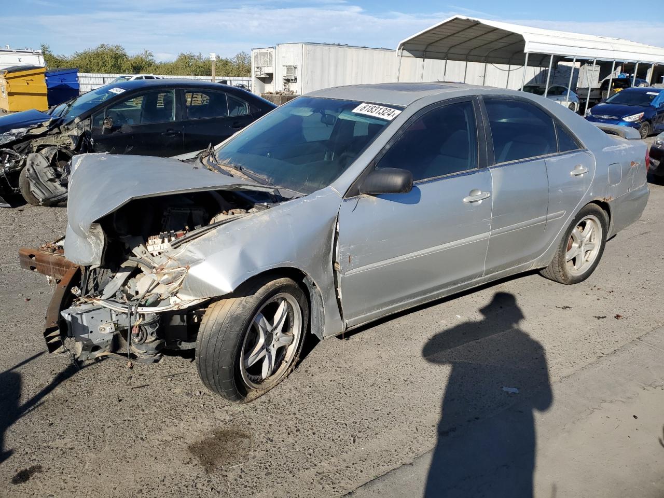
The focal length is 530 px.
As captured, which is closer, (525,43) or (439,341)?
(439,341)

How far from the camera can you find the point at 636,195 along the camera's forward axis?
5074 mm

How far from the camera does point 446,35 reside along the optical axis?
62.3ft

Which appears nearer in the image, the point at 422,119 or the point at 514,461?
the point at 514,461

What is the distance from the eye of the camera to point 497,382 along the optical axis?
3373 mm

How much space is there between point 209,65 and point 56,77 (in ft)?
125

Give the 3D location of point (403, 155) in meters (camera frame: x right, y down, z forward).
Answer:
(0.47, -0.61, 3.43)

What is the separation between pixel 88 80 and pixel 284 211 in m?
27.9

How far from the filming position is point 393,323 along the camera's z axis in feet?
13.4

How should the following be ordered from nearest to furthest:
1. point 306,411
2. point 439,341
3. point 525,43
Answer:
point 306,411 < point 439,341 < point 525,43

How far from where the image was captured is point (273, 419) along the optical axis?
295 centimetres

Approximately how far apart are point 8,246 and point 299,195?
13.2ft

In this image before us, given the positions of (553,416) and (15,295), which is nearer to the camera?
(553,416)

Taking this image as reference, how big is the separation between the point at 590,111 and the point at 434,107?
14709 mm

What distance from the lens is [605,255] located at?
5797 millimetres

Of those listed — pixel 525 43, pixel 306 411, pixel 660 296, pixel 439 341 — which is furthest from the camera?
pixel 525 43

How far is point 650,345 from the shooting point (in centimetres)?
388

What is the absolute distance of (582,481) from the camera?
102 inches

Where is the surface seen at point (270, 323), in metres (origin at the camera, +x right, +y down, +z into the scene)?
(-0.37, 0.44, 3.14)

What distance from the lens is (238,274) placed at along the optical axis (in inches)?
106

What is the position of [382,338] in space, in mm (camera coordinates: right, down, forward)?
(367, 657, 3867)

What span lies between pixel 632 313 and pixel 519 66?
76.4 feet

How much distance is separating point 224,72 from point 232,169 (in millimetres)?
59010
